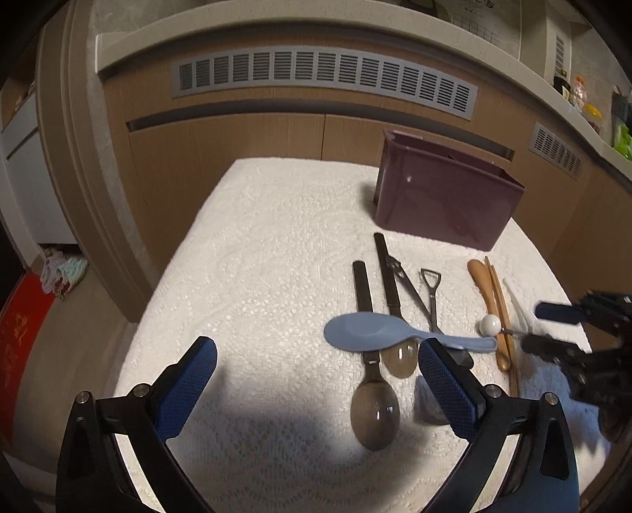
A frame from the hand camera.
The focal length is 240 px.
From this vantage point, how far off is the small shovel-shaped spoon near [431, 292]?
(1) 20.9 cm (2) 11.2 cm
1

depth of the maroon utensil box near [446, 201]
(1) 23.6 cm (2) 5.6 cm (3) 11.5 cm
1

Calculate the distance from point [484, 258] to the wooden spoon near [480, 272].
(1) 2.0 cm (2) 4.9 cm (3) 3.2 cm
2

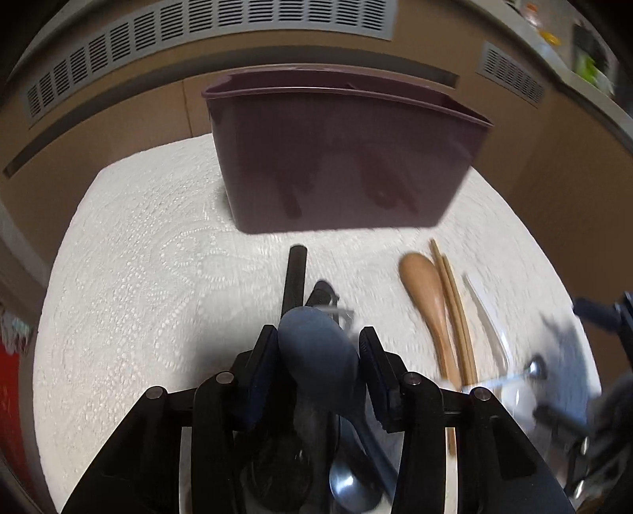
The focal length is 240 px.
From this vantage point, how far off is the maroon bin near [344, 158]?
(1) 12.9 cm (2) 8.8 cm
1

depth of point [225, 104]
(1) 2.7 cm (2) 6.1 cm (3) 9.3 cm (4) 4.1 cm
3

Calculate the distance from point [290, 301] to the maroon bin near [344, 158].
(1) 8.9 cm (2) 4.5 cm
1

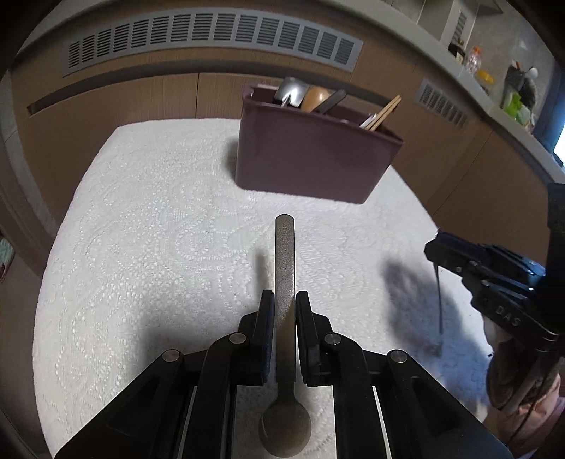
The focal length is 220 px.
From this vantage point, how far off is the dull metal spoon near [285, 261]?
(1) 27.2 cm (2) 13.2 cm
2

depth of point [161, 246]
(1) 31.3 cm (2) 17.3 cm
2

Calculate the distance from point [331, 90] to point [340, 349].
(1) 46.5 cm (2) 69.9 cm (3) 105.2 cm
1

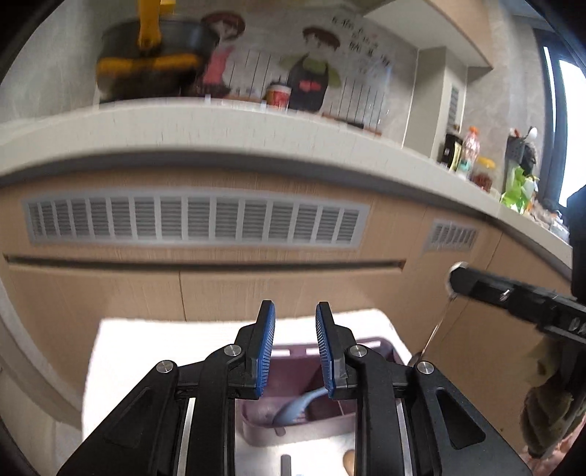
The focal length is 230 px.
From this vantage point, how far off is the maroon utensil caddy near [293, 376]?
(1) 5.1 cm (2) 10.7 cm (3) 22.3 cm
3

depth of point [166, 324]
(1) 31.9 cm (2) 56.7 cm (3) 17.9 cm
1

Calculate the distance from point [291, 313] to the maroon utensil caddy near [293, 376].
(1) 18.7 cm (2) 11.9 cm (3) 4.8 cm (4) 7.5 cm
1

